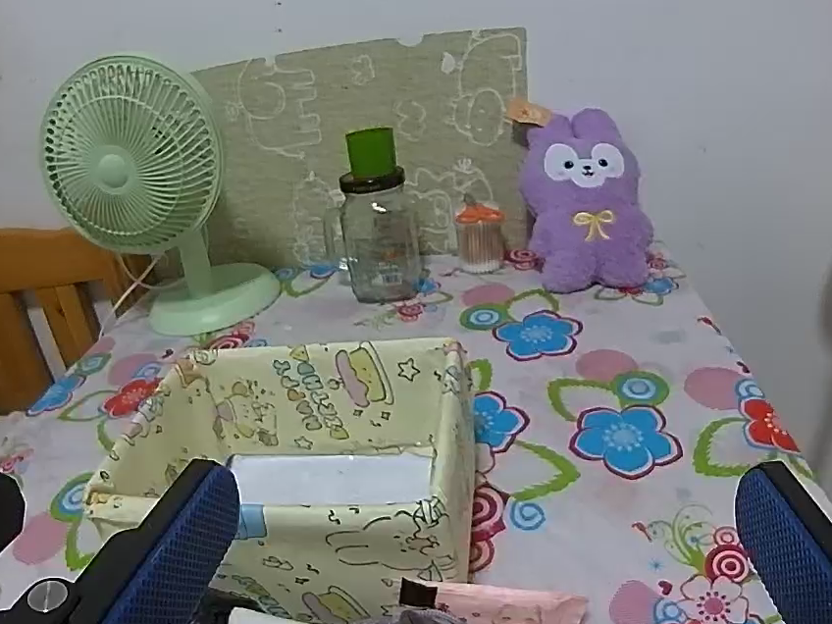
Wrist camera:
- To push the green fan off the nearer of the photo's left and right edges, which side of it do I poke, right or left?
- right
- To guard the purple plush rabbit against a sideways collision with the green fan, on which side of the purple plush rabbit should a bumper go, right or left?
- left
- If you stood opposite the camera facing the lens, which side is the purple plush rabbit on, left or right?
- left
